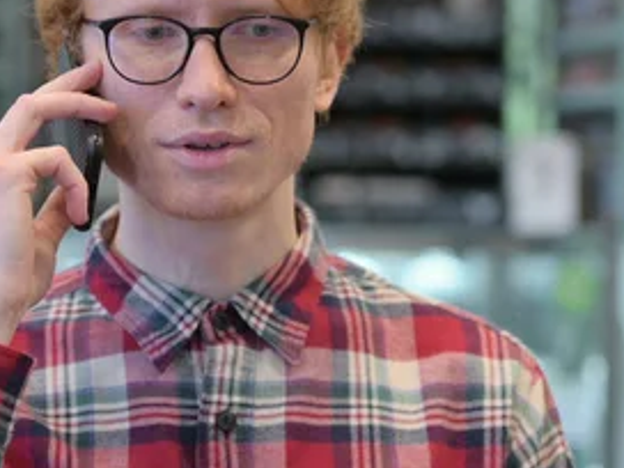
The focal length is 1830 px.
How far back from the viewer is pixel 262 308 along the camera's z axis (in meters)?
1.41

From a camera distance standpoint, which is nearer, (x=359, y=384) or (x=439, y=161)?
(x=359, y=384)

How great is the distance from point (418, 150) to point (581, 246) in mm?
3276

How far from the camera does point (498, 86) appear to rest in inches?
272

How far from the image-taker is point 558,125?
6.47 metres

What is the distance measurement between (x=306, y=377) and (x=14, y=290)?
25 cm

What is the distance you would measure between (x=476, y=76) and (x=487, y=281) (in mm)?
3427

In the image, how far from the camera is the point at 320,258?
1.49m

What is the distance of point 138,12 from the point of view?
1337 millimetres

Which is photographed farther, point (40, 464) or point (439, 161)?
point (439, 161)

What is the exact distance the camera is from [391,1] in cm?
696

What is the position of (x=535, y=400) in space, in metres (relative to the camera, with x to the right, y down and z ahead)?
(0.17, 0.13, 1.45)

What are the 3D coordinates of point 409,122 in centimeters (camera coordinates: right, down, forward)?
(37, -42, 700)

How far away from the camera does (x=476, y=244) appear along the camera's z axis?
3.56 meters

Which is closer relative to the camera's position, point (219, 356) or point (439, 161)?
point (219, 356)

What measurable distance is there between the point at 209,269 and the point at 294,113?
0.46 feet

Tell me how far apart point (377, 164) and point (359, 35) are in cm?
548

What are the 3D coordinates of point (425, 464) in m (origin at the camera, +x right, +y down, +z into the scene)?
(0.09, 0.17, 1.40)

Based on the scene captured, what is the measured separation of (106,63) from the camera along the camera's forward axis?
1365 mm

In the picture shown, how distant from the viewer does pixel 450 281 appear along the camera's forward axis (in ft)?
11.7

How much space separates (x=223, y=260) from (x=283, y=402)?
0.12 m
